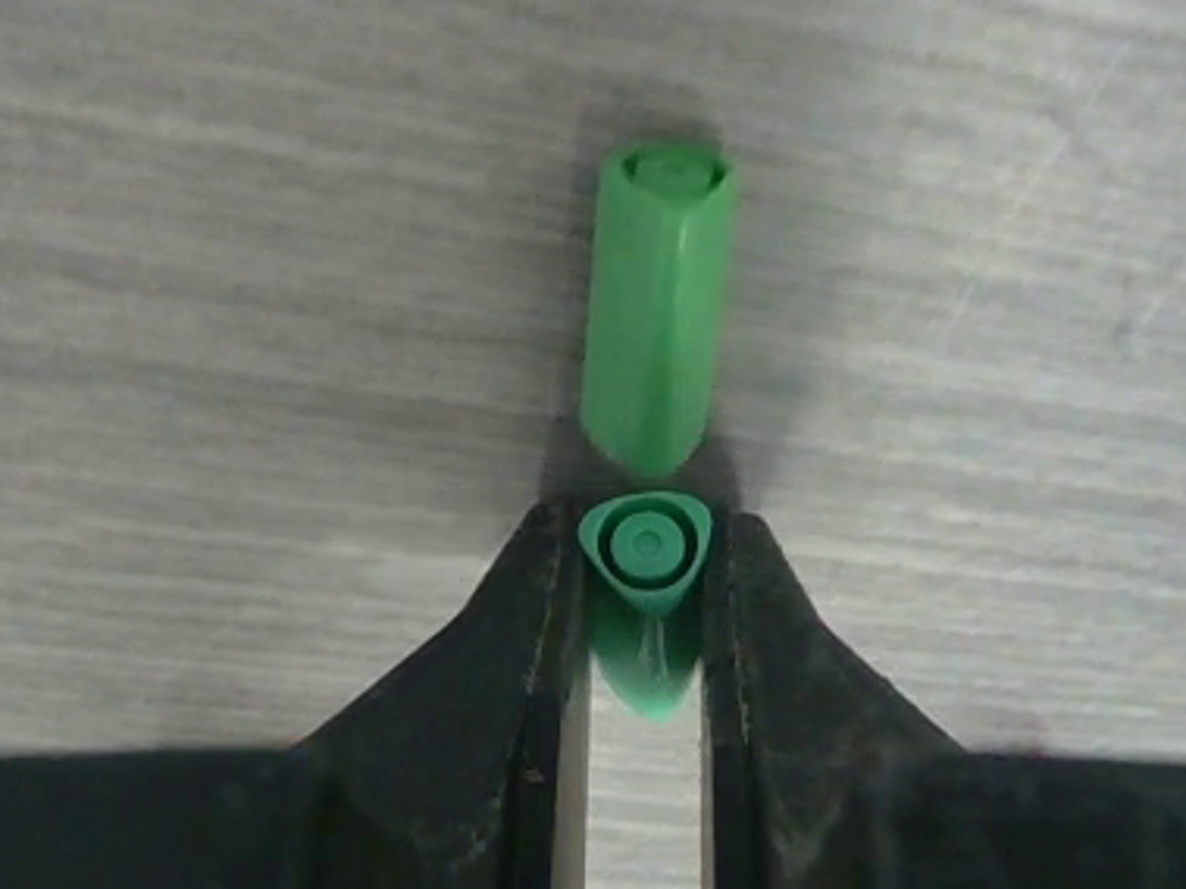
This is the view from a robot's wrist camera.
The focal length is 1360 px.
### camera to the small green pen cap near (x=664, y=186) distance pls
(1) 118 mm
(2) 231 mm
(1)

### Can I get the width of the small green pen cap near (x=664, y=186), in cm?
1.2 cm.

